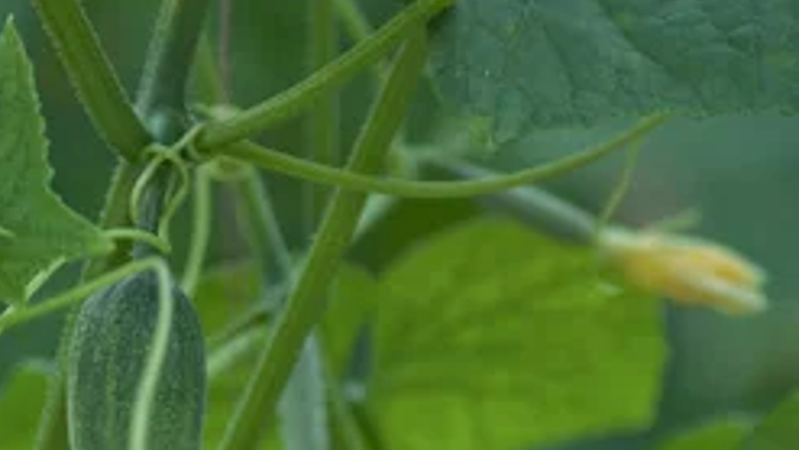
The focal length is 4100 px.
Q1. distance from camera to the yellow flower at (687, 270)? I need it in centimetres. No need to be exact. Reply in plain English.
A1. Approximately 104 cm.

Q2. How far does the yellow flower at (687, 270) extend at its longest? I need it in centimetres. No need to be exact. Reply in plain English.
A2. 4 cm, roughly.

